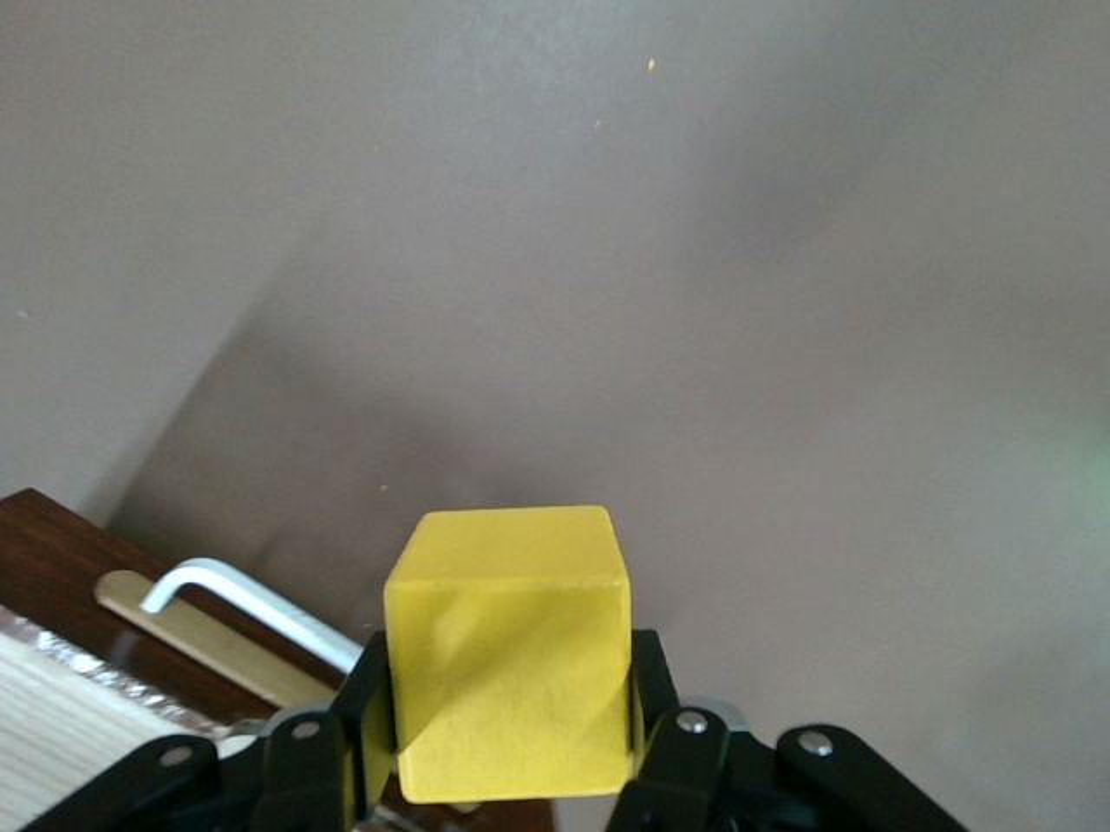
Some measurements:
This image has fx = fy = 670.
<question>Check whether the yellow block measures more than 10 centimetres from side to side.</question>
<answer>nope</answer>
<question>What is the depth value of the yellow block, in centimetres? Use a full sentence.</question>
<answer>The yellow block appears at a camera distance of 13.4 centimetres.</answer>
